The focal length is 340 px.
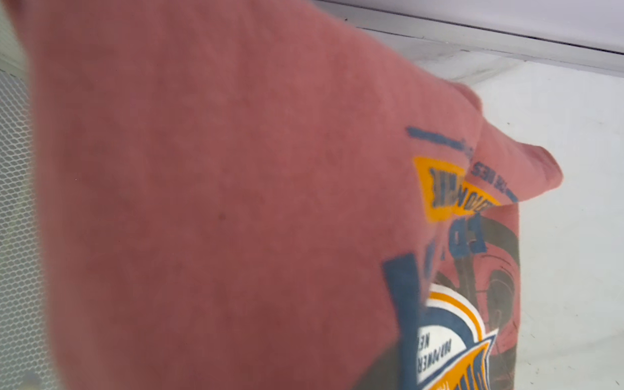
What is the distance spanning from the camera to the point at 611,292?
0.28m

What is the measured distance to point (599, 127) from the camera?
0.958ft

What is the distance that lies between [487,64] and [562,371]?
0.25 m

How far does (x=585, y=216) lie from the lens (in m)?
0.29

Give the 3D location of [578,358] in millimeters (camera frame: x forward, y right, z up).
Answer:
(277, 216, -124)

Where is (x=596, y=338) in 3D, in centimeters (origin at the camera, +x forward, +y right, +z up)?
(27.6, 23.2, -10.8)

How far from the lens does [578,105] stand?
0.30 m

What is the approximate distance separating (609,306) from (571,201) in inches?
3.30

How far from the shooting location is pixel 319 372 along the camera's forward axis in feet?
0.19

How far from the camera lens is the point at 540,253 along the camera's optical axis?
28.6 centimetres

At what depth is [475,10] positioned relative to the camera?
0.30m

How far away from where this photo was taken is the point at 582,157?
0.955ft

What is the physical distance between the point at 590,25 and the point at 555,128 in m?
0.09

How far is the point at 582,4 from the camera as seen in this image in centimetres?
26.4

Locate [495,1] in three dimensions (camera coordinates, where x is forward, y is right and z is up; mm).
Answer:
(284, 158, 156)

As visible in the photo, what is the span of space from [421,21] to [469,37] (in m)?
0.05
